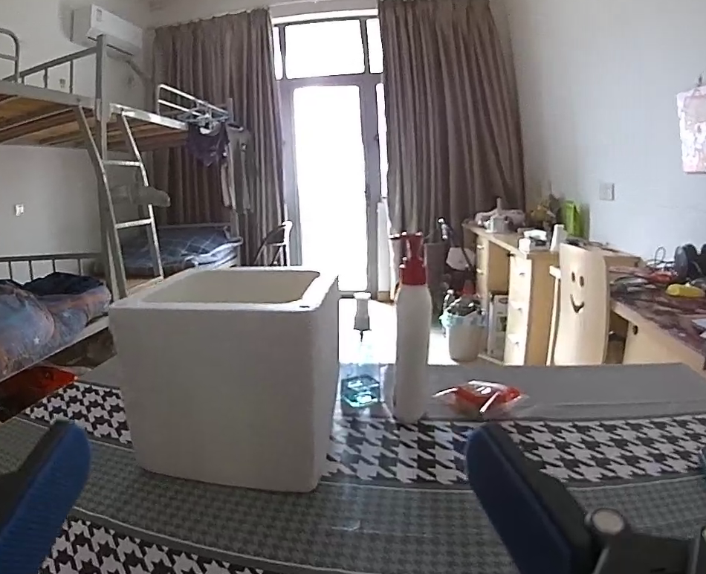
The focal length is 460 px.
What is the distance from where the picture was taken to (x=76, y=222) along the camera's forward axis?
2.957 m

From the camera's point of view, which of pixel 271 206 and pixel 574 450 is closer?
pixel 574 450

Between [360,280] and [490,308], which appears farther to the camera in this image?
[360,280]

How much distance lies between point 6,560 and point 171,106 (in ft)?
9.876

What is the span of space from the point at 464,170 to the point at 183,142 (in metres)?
2.319

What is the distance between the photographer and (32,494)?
0.066 meters

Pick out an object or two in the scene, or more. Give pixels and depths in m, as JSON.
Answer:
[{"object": "soft red-orange packet", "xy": [481, 396], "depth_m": 0.484}]

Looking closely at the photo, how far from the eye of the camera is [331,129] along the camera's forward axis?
393.0 cm

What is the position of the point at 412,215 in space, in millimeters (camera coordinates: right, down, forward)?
(508, -601, 3815)

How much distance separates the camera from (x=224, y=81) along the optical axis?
12.202 ft

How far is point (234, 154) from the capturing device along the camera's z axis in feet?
11.845

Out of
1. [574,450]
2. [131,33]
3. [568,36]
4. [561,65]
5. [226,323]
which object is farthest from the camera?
[131,33]

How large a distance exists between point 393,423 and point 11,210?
288.2cm

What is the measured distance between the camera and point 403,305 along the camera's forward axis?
0.464 metres

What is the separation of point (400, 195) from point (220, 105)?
1790mm

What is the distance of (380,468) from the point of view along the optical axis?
15.40 inches

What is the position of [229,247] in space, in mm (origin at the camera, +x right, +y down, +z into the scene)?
(-1002, -327, 3612)

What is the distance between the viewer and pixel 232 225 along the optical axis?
3.753 m
